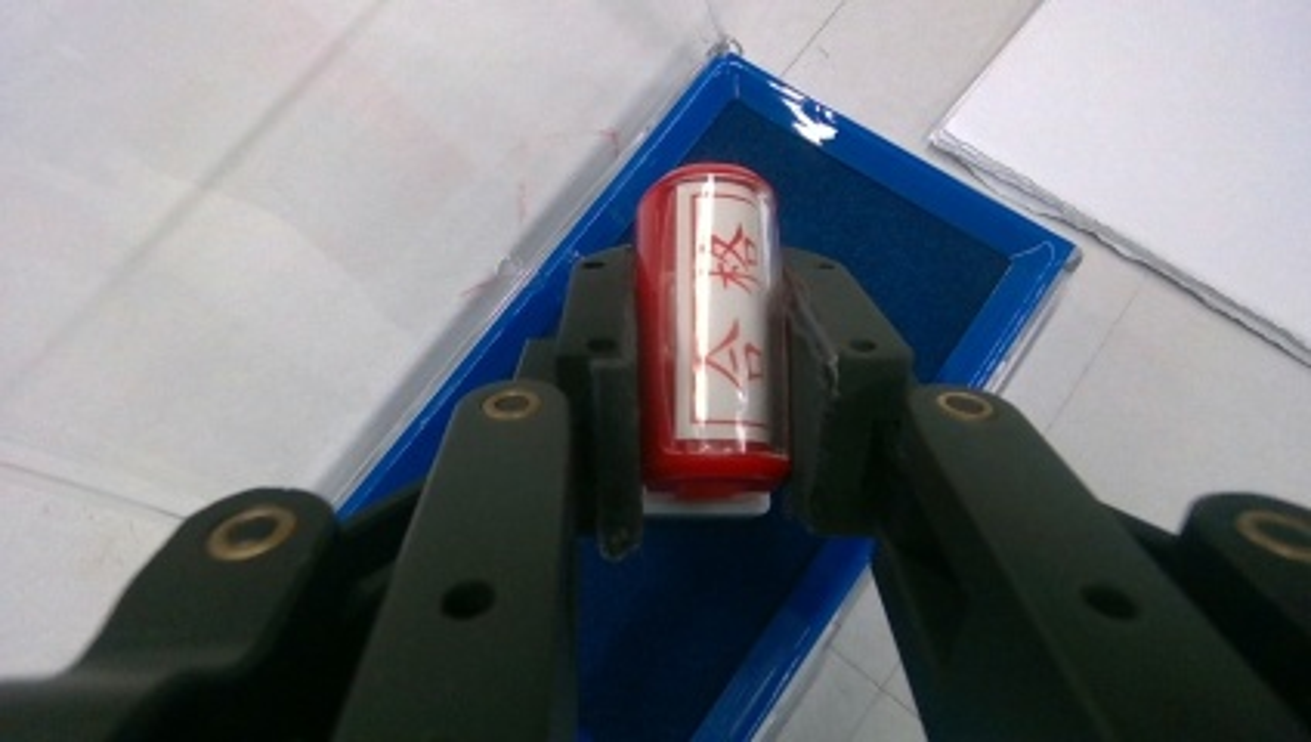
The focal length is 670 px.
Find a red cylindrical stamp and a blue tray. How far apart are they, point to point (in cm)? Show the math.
Red cylindrical stamp: pixel (712, 332), depth ≈ 9.7 cm
Blue tray: pixel (706, 610), depth ≈ 11.6 cm
Gap in the image plane ≈ 4.7 cm
Depth gap = 11.6 − 9.7 = 1.9 cm
Straight-line distance = √(gap in the image plane² + depth gap²) = √(4.7² + 1.9²) = 5.1 cm
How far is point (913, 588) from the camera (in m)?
0.076
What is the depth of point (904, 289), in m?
0.128
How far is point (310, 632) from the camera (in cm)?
5.8
